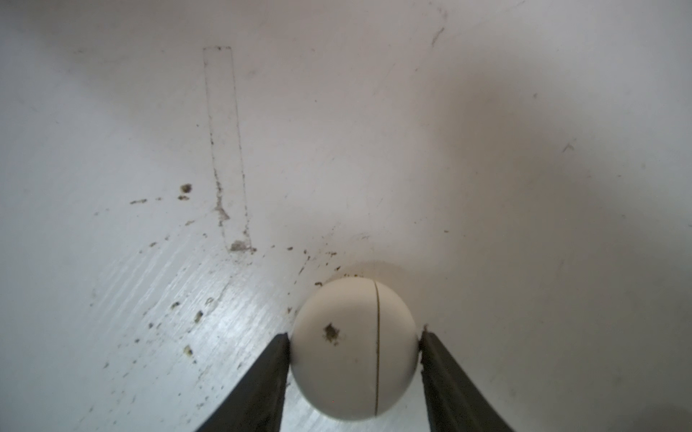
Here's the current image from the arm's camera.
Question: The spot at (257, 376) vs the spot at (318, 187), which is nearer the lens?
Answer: spot at (257, 376)

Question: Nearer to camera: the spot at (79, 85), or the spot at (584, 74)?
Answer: spot at (79, 85)

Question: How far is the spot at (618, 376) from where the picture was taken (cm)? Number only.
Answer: 11.8

